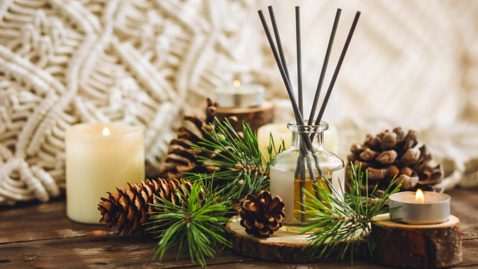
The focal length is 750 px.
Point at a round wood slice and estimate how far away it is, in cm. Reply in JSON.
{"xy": [282, 245], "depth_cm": 48.6}
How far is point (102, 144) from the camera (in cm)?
56.7
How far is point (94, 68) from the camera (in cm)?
64.5
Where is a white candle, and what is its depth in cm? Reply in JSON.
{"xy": [100, 165], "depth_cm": 57.1}
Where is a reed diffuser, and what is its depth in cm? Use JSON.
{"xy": [305, 131], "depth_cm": 50.0}
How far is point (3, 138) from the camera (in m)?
0.608
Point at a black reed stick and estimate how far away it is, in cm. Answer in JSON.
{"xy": [295, 107], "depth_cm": 49.8}
